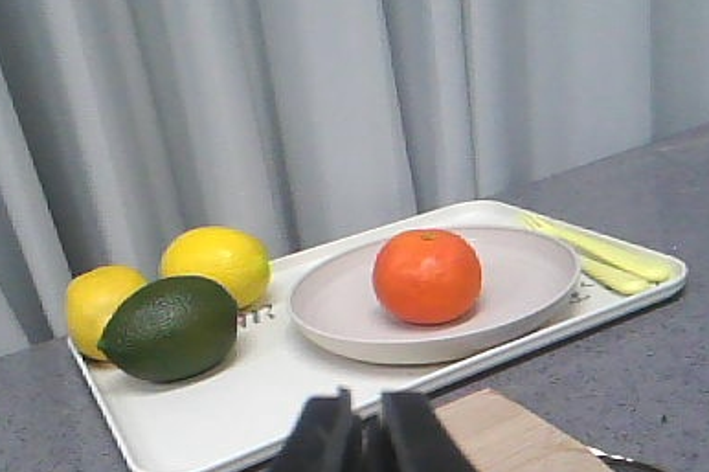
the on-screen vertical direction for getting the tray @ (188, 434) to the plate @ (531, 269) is up
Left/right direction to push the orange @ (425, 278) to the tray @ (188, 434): left.
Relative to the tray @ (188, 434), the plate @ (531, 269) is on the right in the image.
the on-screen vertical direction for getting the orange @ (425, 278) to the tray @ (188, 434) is down
